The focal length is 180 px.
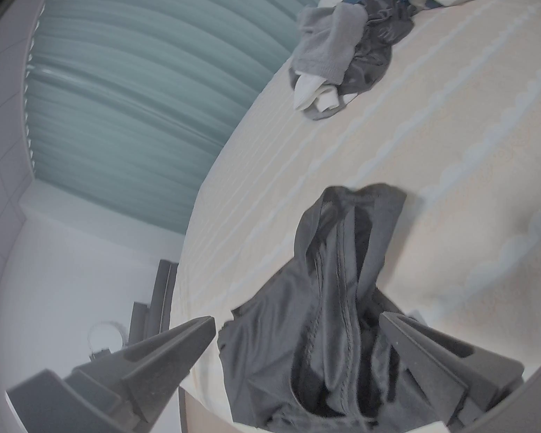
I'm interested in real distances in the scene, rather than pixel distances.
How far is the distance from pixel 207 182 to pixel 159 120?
82.1 cm

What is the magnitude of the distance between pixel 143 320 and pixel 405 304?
265.3 centimetres

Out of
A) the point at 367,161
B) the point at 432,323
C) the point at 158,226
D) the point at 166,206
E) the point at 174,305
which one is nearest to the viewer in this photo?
the point at 432,323

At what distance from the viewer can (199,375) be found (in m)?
0.369

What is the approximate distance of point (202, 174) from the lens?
74.89 inches

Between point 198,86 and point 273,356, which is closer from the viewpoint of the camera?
point 273,356

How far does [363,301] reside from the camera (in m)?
0.123

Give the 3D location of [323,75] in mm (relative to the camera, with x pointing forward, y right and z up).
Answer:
(214, 70, 203)

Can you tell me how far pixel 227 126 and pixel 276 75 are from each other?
0.748m

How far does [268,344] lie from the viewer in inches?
6.93

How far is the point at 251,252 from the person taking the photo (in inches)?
13.34

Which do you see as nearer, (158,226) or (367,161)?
(367,161)

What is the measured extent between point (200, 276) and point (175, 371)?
600 mm

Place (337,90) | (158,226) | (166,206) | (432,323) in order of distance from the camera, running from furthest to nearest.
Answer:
(158,226) → (166,206) → (337,90) → (432,323)

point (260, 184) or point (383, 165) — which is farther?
point (260, 184)

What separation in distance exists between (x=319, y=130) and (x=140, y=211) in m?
2.678

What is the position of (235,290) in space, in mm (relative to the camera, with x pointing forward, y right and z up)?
(346, -73, -146)

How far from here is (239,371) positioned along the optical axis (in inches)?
7.95

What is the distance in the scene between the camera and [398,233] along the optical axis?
0.130m

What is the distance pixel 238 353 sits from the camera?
8.23 inches

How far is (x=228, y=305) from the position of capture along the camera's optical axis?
34.9cm

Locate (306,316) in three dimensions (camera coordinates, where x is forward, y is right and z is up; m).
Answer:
(0.151, 0.032, -0.093)

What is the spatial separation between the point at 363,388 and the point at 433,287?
0.094 m
